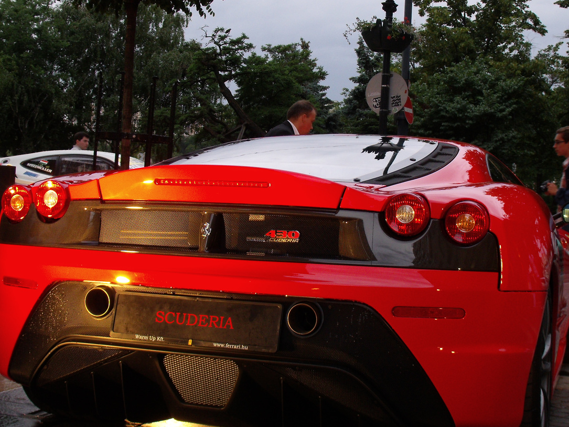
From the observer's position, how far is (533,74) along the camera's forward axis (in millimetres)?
34319

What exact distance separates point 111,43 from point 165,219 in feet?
138

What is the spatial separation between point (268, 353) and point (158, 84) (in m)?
37.5

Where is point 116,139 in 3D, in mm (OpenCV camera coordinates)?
(-1402, -620, 6447)

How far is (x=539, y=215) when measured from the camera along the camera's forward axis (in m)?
2.78

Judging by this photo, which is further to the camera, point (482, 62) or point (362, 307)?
point (482, 62)

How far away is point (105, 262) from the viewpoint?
2.52 m

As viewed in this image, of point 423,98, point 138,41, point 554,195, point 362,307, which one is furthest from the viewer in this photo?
point 138,41

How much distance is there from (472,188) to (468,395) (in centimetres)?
72

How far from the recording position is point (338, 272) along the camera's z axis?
2.29 metres

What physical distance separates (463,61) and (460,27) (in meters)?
10.2

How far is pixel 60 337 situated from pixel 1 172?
191 centimetres

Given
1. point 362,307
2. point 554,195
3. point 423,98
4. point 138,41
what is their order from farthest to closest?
point 138,41
point 423,98
point 554,195
point 362,307

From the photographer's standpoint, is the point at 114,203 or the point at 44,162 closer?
the point at 114,203

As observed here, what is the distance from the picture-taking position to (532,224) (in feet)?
8.39

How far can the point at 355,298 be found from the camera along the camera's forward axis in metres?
2.25

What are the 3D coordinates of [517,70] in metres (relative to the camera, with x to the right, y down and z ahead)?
(10.30, -6.33, 32.72)

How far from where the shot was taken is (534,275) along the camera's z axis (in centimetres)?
239

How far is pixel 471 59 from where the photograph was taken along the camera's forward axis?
34.3 m

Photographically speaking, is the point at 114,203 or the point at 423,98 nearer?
the point at 114,203

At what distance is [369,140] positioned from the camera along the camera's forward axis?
11.4 ft

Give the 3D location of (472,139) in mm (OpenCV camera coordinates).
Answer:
(6057, -2373, 24094)

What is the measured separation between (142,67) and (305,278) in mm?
39000
